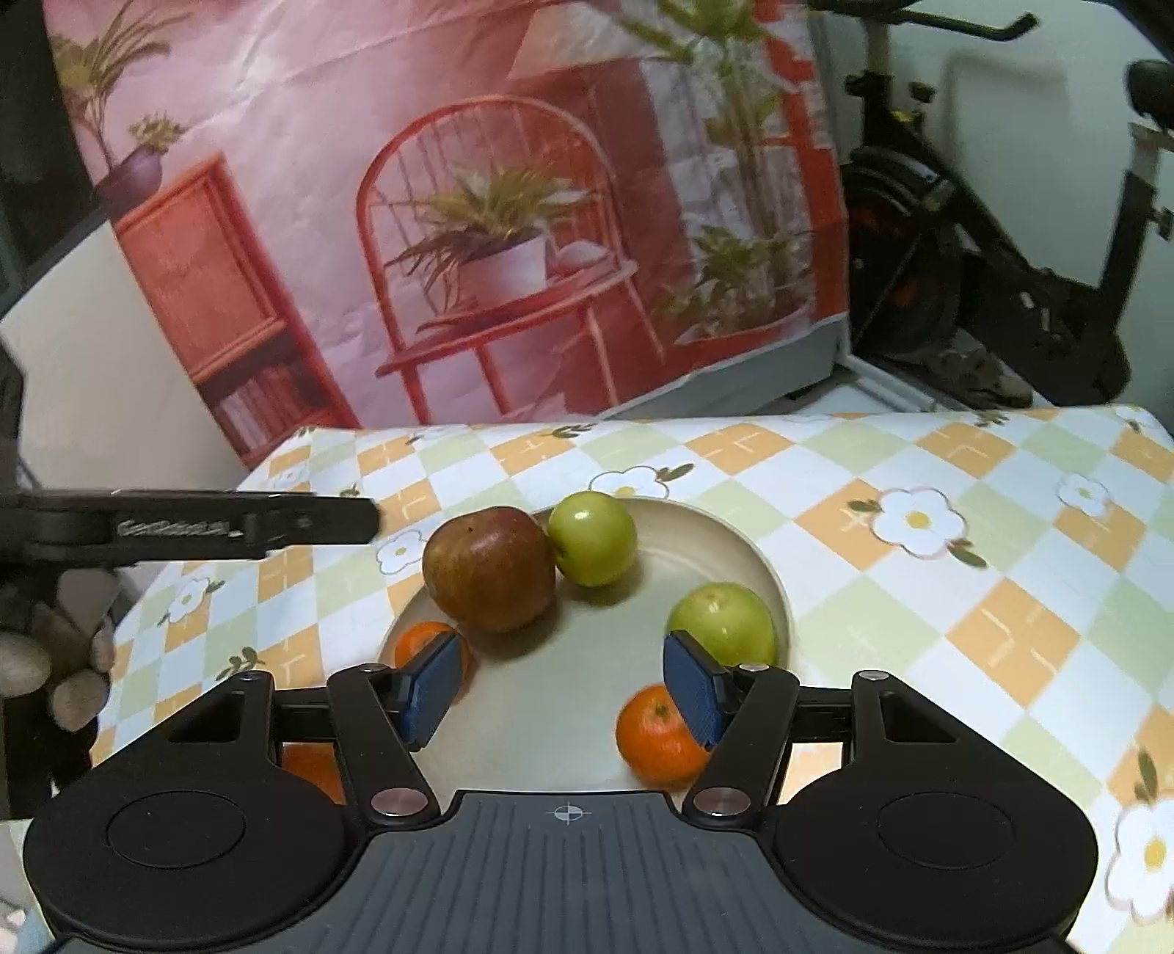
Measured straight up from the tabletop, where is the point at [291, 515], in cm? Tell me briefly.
The point at [291, 515] is 12.6 cm above the tabletop.

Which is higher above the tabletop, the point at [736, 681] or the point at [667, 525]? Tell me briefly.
Of the point at [736, 681] and the point at [667, 525], the point at [736, 681] is higher.

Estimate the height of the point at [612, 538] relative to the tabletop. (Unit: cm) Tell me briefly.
Relative to the tabletop, the height of the point at [612, 538] is 3.6 cm.

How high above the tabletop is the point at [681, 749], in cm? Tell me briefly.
Relative to the tabletop, the height of the point at [681, 749] is 2.7 cm.

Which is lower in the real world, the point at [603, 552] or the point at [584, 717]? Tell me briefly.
Of the point at [603, 552] and the point at [584, 717], the point at [584, 717] is lower.

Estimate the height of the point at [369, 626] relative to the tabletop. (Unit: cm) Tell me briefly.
The point at [369, 626] is 0.0 cm above the tabletop.

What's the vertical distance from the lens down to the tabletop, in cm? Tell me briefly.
The camera is 20.9 cm above the tabletop.

